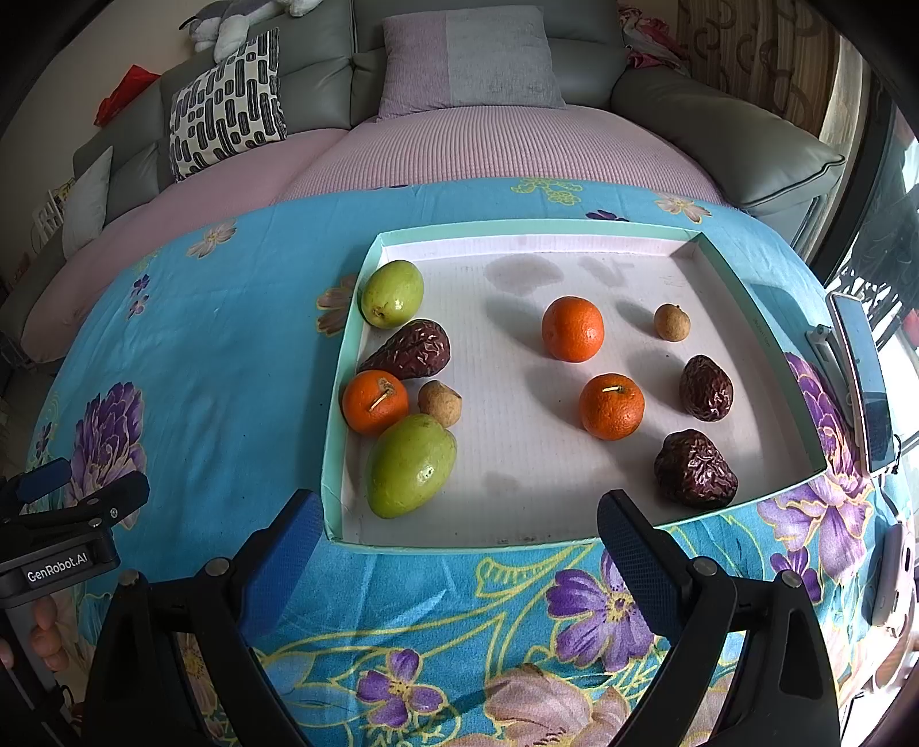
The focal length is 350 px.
Claim one: the green fruit at (x=413, y=457) sits left of the orange at (x=572, y=322). Claim two: the green fruit at (x=413, y=457) sits right of the orange at (x=572, y=322). Which claim is true, the second claim or the first claim?
A: the second claim
B: the first claim
Answer: B: the first claim
If a robot mixed up left and right and fetched what it thought was the left one of the green fruit at (x=413, y=457) and the orange at (x=572, y=322) in this image, which would it bring, the orange at (x=572, y=322) or the green fruit at (x=413, y=457)?
A: the green fruit
B: the orange
Answer: B: the orange
